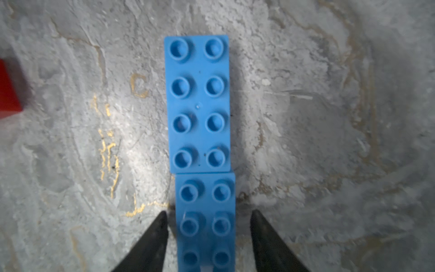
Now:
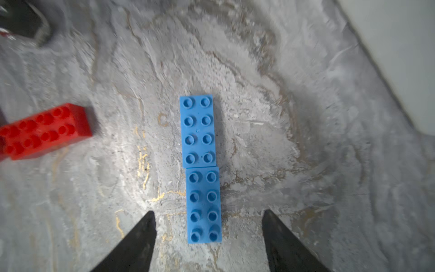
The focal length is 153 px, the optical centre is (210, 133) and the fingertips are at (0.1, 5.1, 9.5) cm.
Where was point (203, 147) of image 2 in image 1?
[208, 137]
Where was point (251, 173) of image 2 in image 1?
[284, 179]
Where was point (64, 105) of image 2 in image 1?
out of view
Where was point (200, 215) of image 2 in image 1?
[200, 254]
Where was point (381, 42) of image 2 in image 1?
out of view
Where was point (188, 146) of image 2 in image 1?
[179, 134]
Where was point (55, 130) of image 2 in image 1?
out of view
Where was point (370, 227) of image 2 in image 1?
out of view
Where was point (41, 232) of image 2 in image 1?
out of view
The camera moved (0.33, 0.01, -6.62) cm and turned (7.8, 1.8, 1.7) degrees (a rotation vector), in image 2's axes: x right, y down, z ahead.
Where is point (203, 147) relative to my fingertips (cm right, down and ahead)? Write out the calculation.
Same point in image 1: (208, 137)
Lens distortion: small, but non-square pixels can throw off triangulation
Depth ~ 14.0 cm
Right of the camera = (x - centre x) * depth / focal length = (203 - 210) * 14.0 / 153 = -0.6 cm
Down from the camera = (y - centre y) * depth / focal length = (147 - 133) * 14.0 / 153 = 1.3 cm
From the fingertips = (right, down, depth) - fingertips = (-0.6, 1.3, 14.0) - (0.1, 5.1, 9.5) = (-0.7, -3.8, 4.5) cm
Is that point where the fingertips would close? no
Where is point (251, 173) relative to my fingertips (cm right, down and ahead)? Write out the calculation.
Same point in image 1: (284, 179)
Lens distortion: small
Corrected for the turn = (284, 179) rotated by (-7.8, -1.8, -1.7) degrees = (283, 200)
Parallax in x = 283 - 251 = 32 px
Pixels from centre = 283 - 210 = 73 px
Depth = (focal length * move right - pixels from centre * move ahead) / parallax = (153 * 0.33 - 73 * (-6.62)) / 32 = (50.49 - (-483.26)) / 32 = 533.75 / 32 = 16.7 cm
Right of the camera ~ 4.4 cm
Down from the camera ~ 4.1 cm
From the fingertips = (right, down, depth) - fingertips = (4.4, 4.1, 16.7) - (0.1, 5.1, 9.5) = (4.3, -1.0, 7.2) cm
Is that point where the fingertips would close? no
